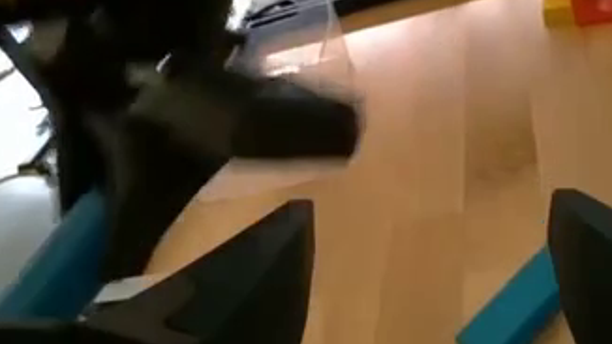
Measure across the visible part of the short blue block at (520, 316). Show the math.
Actual span ≈ 2.7 cm
Edges: (497, 293), (538, 334)
Span in the image = √((538 - 497)² + (334 - 293)²) = 58 px
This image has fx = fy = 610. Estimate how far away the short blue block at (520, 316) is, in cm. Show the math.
Distance from the camera = focal length × actual span / span in the image = 610 × 2.7 / 58 = 28.4 cm
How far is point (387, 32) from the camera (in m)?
0.594
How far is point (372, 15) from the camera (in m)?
0.636
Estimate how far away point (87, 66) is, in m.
0.205
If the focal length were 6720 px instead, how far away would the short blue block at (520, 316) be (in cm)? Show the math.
Distance from the camera = focal length × actual span / span in the image = 6720 × 2.7 / 58 = 312.8 cm
